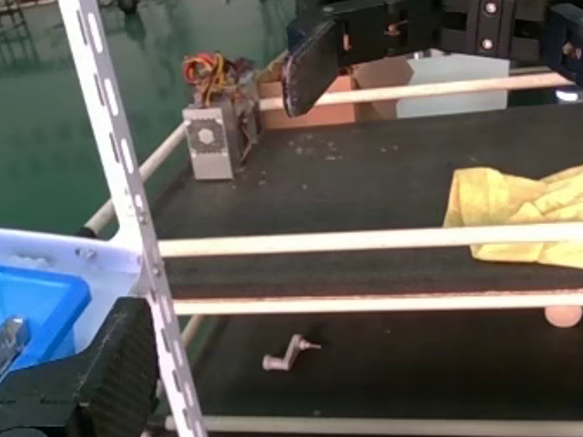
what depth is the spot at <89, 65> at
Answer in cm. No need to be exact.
61 cm

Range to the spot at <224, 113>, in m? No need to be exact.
1.59 m

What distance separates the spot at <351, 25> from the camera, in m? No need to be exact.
0.31 m

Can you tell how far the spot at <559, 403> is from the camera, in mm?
1360 mm

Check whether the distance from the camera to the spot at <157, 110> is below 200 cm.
No

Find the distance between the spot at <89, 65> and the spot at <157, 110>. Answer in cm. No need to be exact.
421 cm

